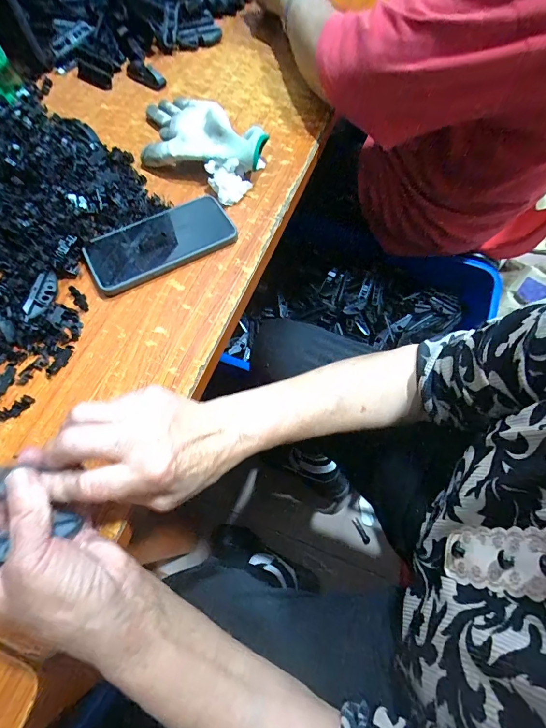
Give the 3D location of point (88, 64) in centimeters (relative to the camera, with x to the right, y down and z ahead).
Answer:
(-28.8, -46.6, 56.3)

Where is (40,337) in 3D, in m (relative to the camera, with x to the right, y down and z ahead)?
(-0.235, -0.027, 0.365)

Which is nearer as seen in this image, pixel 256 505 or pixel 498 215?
pixel 498 215

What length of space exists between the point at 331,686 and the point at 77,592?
228 millimetres

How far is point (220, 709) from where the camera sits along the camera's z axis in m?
0.226

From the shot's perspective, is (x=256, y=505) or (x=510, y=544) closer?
(x=510, y=544)

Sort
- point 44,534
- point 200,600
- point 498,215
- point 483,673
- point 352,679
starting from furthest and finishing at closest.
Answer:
point 498,215 → point 200,600 → point 352,679 → point 44,534 → point 483,673

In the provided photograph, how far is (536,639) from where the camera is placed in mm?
193

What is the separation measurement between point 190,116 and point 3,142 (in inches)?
9.07

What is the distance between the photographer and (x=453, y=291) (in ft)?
2.749

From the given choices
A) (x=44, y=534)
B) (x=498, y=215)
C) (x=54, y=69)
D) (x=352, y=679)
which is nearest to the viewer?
(x=44, y=534)

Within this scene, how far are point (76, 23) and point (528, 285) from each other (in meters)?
1.004

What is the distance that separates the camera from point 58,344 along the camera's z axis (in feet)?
1.195

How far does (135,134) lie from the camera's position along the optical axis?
0.515 meters

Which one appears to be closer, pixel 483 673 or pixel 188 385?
pixel 483 673

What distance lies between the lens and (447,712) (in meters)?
0.224

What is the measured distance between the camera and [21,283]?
0.379 meters

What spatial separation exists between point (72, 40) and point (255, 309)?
549 millimetres

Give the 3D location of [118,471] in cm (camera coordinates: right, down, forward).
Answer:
(-10.3, 7.2, 24.1)

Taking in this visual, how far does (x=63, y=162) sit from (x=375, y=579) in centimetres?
94.5

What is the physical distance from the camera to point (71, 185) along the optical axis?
0.435 meters

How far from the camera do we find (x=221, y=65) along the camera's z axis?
579mm

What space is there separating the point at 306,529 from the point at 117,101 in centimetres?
89.9
